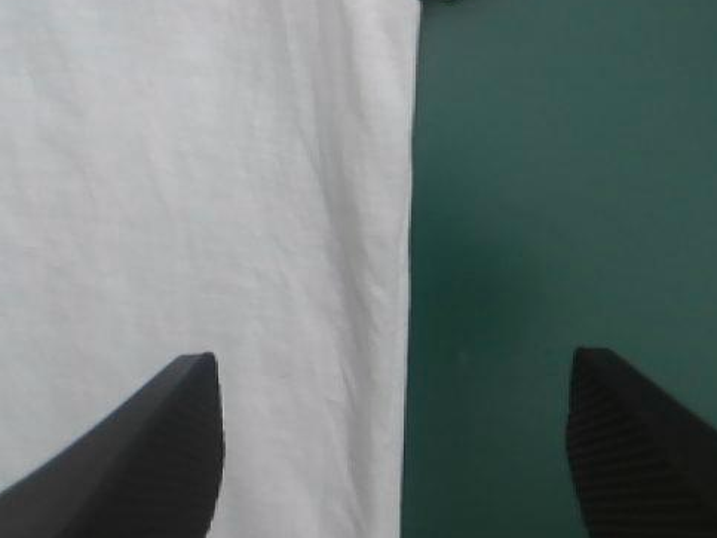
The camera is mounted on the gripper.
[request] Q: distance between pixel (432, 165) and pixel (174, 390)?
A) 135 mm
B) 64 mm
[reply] A
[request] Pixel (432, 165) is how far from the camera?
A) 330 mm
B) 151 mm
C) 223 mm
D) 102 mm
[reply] C
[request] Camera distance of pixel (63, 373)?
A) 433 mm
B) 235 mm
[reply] B
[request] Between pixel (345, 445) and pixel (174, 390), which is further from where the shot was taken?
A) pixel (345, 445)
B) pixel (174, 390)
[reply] A
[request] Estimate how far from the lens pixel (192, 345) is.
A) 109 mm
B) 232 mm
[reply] B
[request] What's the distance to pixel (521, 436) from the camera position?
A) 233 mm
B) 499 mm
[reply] A
